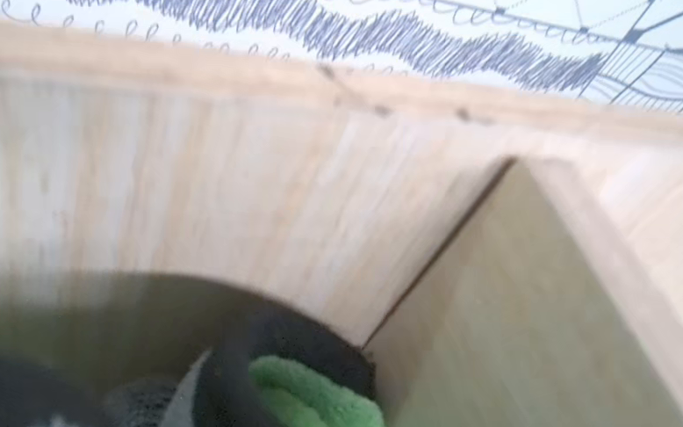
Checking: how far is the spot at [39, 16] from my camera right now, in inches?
About 13.3 in

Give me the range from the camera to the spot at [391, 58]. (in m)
About 0.428 m

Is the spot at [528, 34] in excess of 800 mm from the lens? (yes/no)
No

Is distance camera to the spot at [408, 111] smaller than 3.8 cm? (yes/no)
No

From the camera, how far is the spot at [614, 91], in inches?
About 20.1 in

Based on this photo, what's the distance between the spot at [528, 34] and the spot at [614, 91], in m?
About 0.106 m

